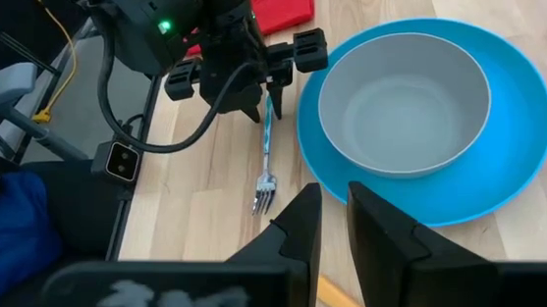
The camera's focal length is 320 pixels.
If you counted objects on each side of the photo's vertical midline, which side's count, left or right, would leave out the plate at (448, 197)? Answer: left
If you stood behind the camera looking the way it points, which hand would be on the side of the bowl at (404, 101): left or right? Answer: right
